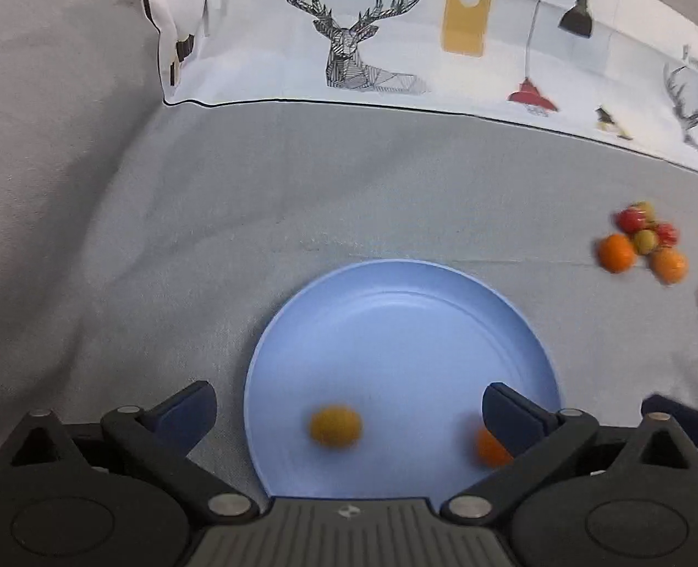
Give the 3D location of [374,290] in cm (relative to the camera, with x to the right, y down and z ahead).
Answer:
(1.7, 0.5, 27.1)

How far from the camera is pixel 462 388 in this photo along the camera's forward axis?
0.248 metres

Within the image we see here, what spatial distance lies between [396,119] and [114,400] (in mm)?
364

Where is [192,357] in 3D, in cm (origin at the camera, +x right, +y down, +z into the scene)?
(-9.7, 4.6, 23.8)

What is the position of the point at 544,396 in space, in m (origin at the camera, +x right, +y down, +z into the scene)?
(0.128, 0.074, 0.240)

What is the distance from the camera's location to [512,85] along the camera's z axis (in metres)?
0.473

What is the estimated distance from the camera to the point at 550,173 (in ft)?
1.288

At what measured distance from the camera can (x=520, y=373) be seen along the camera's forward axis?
0.831 feet

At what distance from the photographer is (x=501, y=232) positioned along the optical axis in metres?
0.333

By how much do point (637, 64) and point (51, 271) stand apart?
762 mm

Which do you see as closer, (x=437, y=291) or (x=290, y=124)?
(x=437, y=291)

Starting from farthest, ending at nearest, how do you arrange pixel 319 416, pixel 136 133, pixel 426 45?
1. pixel 426 45
2. pixel 136 133
3. pixel 319 416

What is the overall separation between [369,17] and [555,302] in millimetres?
398

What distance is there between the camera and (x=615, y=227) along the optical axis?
0.363m

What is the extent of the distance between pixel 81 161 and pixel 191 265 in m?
0.108

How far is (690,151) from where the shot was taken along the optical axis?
49.3cm

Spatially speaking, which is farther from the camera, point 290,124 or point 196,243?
point 290,124

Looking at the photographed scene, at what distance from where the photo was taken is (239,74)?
423 mm

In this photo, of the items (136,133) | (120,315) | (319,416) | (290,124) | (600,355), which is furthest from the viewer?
(290,124)

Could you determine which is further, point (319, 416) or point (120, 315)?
point (120, 315)

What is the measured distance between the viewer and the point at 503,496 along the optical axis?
61 millimetres

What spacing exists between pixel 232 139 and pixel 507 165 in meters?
0.275

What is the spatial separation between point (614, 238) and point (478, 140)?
17.6cm
